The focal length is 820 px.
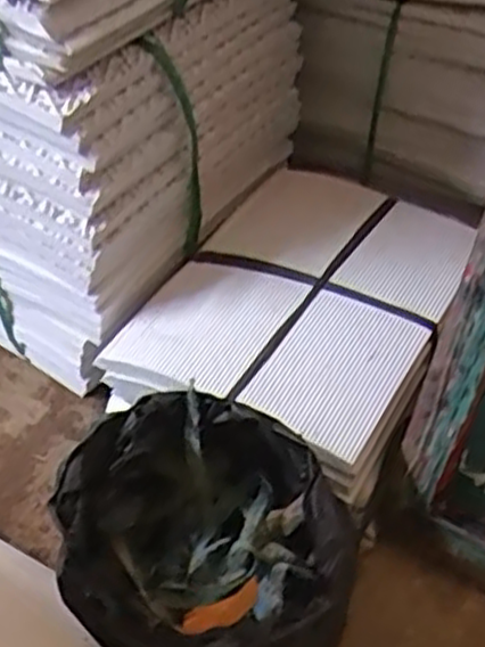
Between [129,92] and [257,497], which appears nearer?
[257,497]

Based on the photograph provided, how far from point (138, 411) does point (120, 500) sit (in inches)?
2.11

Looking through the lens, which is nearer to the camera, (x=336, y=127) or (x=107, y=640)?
(x=107, y=640)

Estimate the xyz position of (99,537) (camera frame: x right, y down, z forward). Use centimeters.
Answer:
(-8.1, 12.1, 45.5)

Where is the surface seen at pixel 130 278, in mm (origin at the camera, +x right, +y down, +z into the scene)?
(-81, -31, 608)

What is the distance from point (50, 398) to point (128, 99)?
23.7 cm

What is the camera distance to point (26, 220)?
574 mm

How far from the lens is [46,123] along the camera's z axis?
53.0cm

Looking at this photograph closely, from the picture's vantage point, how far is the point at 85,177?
534mm

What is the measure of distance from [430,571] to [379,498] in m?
0.06

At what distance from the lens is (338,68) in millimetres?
742

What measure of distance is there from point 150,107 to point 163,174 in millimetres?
47

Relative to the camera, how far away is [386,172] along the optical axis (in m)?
0.77

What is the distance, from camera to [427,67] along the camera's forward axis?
700 millimetres

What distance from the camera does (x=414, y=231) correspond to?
0.68 m

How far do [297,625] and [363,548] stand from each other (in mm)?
163

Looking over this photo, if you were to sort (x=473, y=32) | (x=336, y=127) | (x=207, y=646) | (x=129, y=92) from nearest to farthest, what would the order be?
(x=207, y=646) < (x=129, y=92) < (x=473, y=32) < (x=336, y=127)

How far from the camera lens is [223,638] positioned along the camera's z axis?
0.42 meters

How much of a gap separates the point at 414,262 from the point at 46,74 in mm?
323

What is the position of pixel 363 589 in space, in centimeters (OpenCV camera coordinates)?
(8.1, 17.6, 52.4)

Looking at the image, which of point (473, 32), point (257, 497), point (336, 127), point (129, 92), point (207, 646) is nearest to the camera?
point (207, 646)

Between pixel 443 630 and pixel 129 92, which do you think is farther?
pixel 129 92

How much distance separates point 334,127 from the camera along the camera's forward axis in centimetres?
77.3
